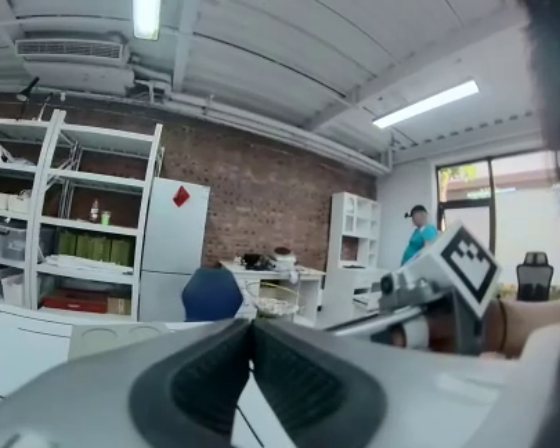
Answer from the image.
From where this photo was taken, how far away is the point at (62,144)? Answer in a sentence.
Seen from the camera, the point at (62,144) lies at a depth of 1.41 m.

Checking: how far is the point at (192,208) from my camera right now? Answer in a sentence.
Measured from the camera, the point at (192,208) is 1.72 m away.

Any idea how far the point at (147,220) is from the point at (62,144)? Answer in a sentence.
The 3D distance between the point at (147,220) and the point at (62,144) comes to 1.43 m.

